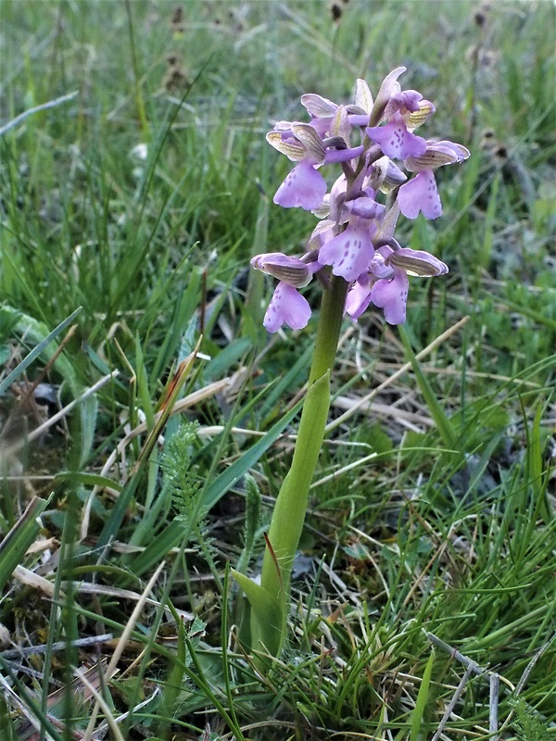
The Euclidean distance from the spotted petal near x=392, y=296 to the pale purple petal near x=397, y=139 measures thirty-seven millimetres.
Measured end to end, the spotted petal near x=392, y=296 is approximately twelve millimetres.
Between the small green plant near x=346, y=280 and the pale purple petal near x=397, y=139, the bigger item is the small green plant.
Measured point to point, the small green plant near x=346, y=280 and the orchid petal near x=348, y=252 are six millimetres apart.
For the orchid petal near x=348, y=252, the width is twelve millimetres.
